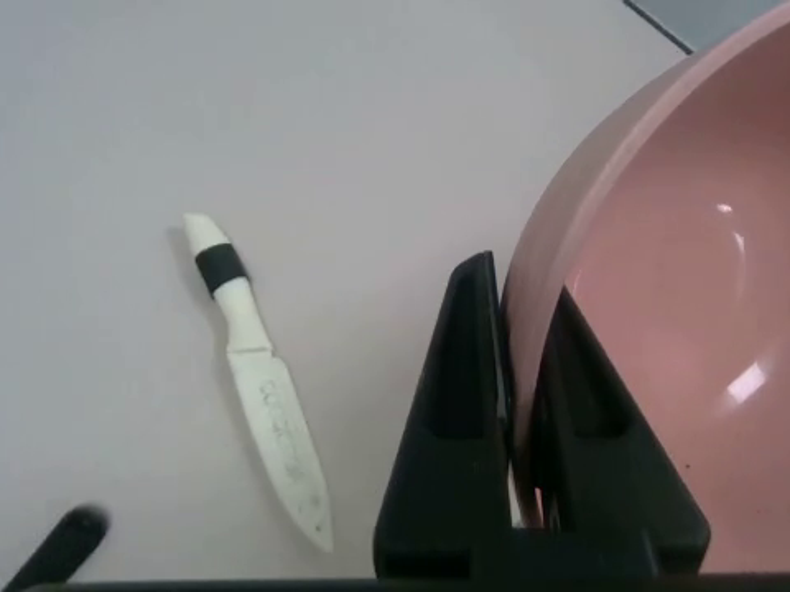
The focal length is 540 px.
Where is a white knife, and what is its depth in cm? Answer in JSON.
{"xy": [262, 403], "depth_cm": 28.3}
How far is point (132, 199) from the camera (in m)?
0.338
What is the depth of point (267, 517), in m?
0.262
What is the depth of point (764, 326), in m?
0.159
